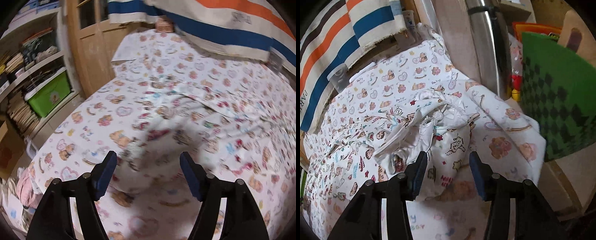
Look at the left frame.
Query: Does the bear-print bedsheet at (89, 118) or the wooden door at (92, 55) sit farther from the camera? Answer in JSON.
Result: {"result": "wooden door"}
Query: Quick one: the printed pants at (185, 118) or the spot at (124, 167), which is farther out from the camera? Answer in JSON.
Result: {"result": "printed pants at (185, 118)"}
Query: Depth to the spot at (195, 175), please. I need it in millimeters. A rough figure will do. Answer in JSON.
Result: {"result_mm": 74}
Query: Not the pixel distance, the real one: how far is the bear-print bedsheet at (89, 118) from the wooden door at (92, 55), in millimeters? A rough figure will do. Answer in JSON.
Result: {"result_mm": 863}
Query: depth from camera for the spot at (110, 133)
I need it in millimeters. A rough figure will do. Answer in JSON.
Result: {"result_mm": 195}
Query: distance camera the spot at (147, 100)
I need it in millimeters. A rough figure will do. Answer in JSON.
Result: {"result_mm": 260}
